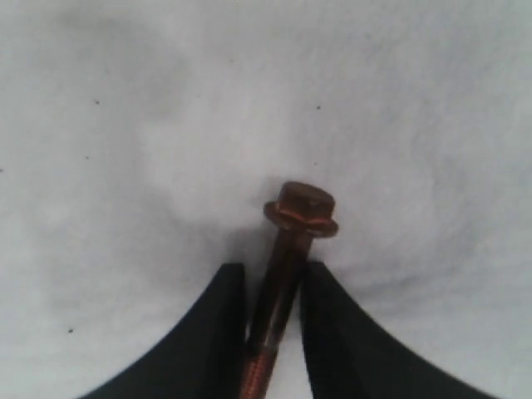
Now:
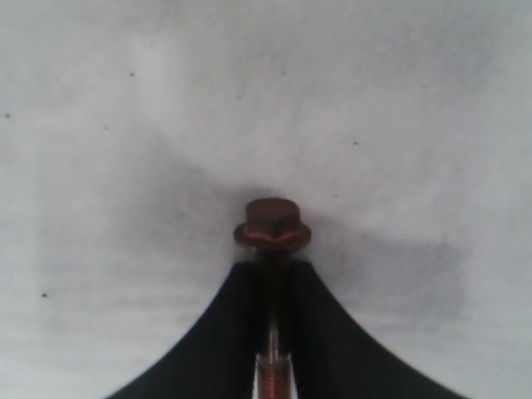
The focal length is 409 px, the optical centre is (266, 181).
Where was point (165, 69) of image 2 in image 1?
[131, 93]
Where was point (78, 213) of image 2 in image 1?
[95, 248]
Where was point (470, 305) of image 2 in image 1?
[502, 230]
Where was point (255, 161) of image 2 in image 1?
[238, 151]
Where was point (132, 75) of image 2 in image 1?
[105, 108]
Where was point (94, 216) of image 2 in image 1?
[110, 247]
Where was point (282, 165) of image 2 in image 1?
[264, 146]
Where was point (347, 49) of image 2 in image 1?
[288, 19]
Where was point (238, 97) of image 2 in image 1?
[204, 97]
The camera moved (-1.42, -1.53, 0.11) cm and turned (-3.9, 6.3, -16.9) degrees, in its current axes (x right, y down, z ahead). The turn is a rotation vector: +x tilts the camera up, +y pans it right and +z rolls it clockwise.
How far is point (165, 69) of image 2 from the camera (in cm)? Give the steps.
Match in image 1: (131, 93)
Lens distortion: small
Without the rotation = (131, 93) rotated by (3.9, -6.3, 16.9) degrees = (115, 15)
Parallax in y = 15 - 69 = -54 px
Pixels from centre = 15 - 181 = -166 px
Depth = (focal length * move down - pixels from centre * move ahead) / parallax = (409 * (-1.53) - (-166) * 0.11) / (-54) = (-625.77 - (-18.26)) / (-54) = -607.51 / (-54) = 11.3 cm
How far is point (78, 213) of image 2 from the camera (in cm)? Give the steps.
Match in image 1: (95, 248)
Lens distortion: small
Without the rotation = (95, 248) rotated by (3.9, -6.3, 16.9) degrees = (32, 161)
Parallax in y = 161 - 213 = -52 px
Pixels from centre = 161 - 181 = -20 px
Depth = (focal length * move down - pixels from centre * move ahead) / parallax = (409 * (-1.53) - (-20) * 0.11) / (-52) = (-625.77 - (-2.2)) / (-52) = -623.57 / (-52) = 12.0 cm
